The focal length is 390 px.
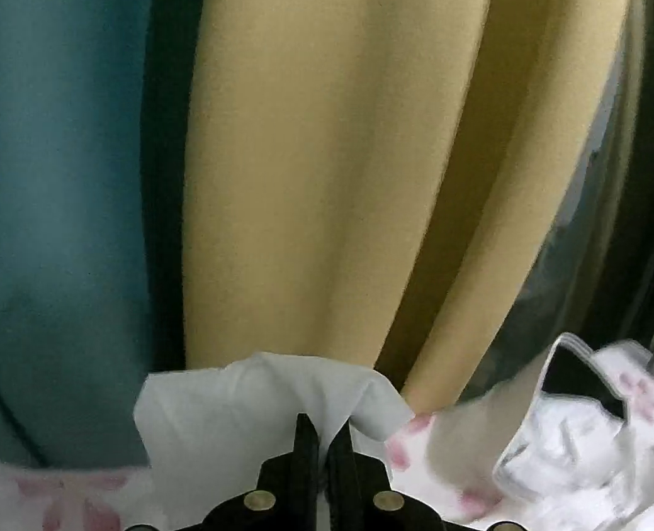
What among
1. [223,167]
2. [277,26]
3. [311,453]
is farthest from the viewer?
[223,167]

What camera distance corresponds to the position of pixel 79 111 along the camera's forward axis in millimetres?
134

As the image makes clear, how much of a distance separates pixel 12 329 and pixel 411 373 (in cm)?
27.8

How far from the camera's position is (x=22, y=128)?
116 millimetres

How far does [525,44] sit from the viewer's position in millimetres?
187

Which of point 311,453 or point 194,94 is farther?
point 194,94

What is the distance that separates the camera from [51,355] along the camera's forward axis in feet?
0.559

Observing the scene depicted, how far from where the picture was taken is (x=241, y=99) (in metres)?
0.145

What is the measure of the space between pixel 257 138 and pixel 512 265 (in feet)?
0.643

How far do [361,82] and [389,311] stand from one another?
12.9cm

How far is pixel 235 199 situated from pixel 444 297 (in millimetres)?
164

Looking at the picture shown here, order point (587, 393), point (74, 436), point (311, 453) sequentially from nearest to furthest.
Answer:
point (311, 453) < point (74, 436) < point (587, 393)

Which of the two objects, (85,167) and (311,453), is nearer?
(311,453)

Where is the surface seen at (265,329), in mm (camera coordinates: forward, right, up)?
(209, -33, -35)

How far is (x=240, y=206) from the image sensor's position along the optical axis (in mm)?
168

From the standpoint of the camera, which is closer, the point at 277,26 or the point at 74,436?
the point at 277,26

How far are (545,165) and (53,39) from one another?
0.882ft

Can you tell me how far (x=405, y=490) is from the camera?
26.7 cm

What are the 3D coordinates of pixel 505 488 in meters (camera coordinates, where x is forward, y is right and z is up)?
(0.264, 0.154, -0.182)

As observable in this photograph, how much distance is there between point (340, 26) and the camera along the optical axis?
0.448ft

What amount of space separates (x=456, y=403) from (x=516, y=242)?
20.2 centimetres

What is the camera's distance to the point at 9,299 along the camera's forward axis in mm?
144

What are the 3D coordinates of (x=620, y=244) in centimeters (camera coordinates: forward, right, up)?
(87.9, 83.2, 9.5)
